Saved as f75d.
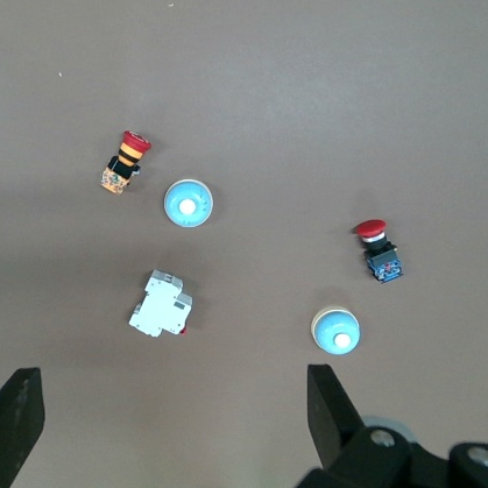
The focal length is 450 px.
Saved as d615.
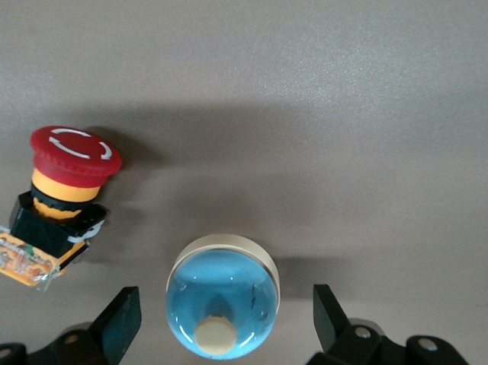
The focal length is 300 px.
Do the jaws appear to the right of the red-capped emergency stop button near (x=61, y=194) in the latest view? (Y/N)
Y
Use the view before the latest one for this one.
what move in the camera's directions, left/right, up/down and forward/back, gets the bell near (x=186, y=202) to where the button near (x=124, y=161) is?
left by 8.0 cm, up by 5.2 cm, forward by 0.6 cm
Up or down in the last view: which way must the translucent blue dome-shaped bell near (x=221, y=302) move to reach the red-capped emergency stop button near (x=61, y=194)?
up
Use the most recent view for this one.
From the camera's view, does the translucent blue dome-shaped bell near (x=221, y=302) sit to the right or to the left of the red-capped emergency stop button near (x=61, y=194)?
right
